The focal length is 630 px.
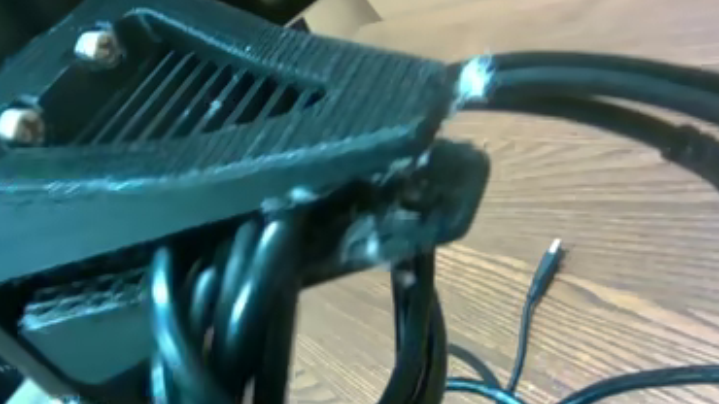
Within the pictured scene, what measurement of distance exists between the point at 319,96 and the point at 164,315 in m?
0.037

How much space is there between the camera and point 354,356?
0.537 metres

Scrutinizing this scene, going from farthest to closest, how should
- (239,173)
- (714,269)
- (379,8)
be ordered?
(379,8) → (714,269) → (239,173)

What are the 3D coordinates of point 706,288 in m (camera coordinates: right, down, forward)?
(0.199, 0.051, 0.400)

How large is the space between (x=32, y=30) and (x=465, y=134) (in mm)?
590

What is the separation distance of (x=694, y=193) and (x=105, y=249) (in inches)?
17.65

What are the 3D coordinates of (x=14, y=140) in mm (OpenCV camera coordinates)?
(-51, -9, 88)

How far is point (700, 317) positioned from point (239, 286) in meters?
0.375

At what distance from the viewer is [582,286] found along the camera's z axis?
453 mm

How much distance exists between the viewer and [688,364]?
14.69 inches

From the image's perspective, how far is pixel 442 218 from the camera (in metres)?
0.083

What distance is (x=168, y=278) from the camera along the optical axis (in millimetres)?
85

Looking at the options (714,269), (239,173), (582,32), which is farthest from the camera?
(582,32)

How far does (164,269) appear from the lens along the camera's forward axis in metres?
0.086

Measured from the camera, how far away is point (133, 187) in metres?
0.079

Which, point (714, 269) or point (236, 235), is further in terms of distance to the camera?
point (714, 269)

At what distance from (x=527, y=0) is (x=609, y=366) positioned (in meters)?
0.534

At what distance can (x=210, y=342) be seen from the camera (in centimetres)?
8.3

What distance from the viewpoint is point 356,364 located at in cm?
52.7

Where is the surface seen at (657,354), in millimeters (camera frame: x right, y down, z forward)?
(168, 88, 388)

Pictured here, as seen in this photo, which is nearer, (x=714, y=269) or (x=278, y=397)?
(x=278, y=397)

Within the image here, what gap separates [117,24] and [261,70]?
3.2 cm

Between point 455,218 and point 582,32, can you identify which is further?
point 582,32
